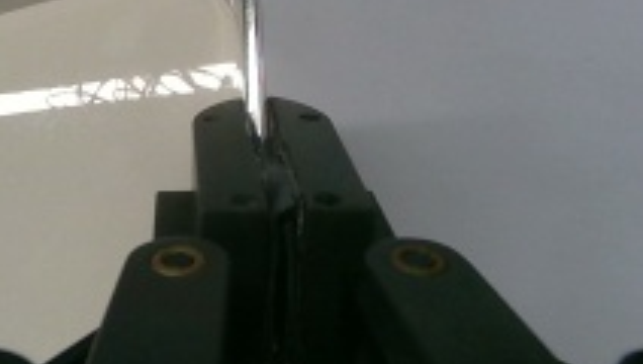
The estimated depth of pixel (131, 280) from the camera is 6.6 cm.
Pixel (629, 116) lies at roughly 15.4 cm from the camera.
The depth of pixel (222, 219) is 7.6 cm.
Measured in 3D, the distance from pixel (37, 335) to pixel (222, 219) is 8.2 cm.
Of pixel (541, 68) and pixel (37, 335), the more distant from the viewpoint is pixel (541, 68).
The estimated distance from pixel (592, 119) to pixel (541, 68) is 1.6 cm.
Relative to the camera, pixel (529, 83) sits at a depth of 16.2 cm.
